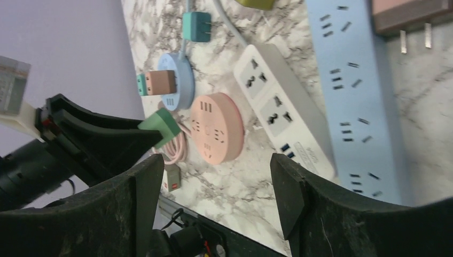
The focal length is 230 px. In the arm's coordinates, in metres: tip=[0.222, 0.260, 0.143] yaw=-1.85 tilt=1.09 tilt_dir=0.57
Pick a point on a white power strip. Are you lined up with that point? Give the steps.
White power strip: at (291, 118)
Going straight down, the gripper lands at: (314, 133)
Gap right in the picture ~ -0.024 m
Gap up in the picture ~ 0.011 m
Picture right, in the arm's axes = (cos(yaw), sin(yaw)) = (cos(-1.85), sin(-1.85)) = (-0.276, -0.961)
Picture up, in the arm's axes = (-sin(yaw), cos(yaw)) = (0.961, -0.276)
Move = gap right * picture right + gap up * picture up = -0.024 * (-0.276, -0.961) + 0.011 * (0.961, -0.276) = (0.017, 0.020) m
Target = tip + move = (0.222, 0.260) + (0.017, 0.020) = (0.239, 0.280) m
Distance to move = sqrt(0.017**2 + 0.020**2) = 0.026 m
Lined up (within 0.02 m)? 0.026 >= 0.02, so no
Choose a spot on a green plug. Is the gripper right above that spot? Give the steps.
Green plug: at (161, 122)
Going straight down, the gripper lands at: (314, 133)
Gap right in the picture ~ -0.183 m
Gap up in the picture ~ -0.013 m, ignoring height (the point only appears above the landing spot because of the viewpoint)
Picture right, in the arm's axes = (cos(yaw), sin(yaw)) = (cos(-1.85), sin(-1.85)) = (-0.276, -0.961)
Picture up, in the arm's axes = (-sin(yaw), cos(yaw)) = (0.961, -0.276)
Move = gap right * picture right + gap up * picture up = -0.183 * (-0.276, -0.961) + (-0.013) * (0.961, -0.276) = (0.038, 0.179) m
Target = tip + move = (0.222, 0.260) + (0.038, 0.179) = (0.260, 0.439) m
Distance to move = sqrt(0.038**2 + 0.179**2) = 0.183 m
Lined up (within 0.02 m)? 0.183 >= 0.02, so no
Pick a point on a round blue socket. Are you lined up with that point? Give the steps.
Round blue socket: at (178, 100)
Going straight down, the gripper lands at: (314, 133)
Gap right in the picture ~ -0.276 m
Gap up in the picture ~ 0.003 m
Picture right, in the arm's axes = (cos(yaw), sin(yaw)) = (cos(-1.85), sin(-1.85)) = (-0.276, -0.961)
Picture up, in the arm's axes = (-sin(yaw), cos(yaw)) = (0.961, -0.276)
Move = gap right * picture right + gap up * picture up = -0.276 * (-0.276, -0.961) + 0.003 * (0.961, -0.276) = (0.079, 0.264) m
Target = tip + move = (0.222, 0.260) + (0.079, 0.264) = (0.301, 0.524) m
Distance to move = sqrt(0.079**2 + 0.264**2) = 0.276 m
Lined up (within 0.02 m)? 0.276 >= 0.02, so no
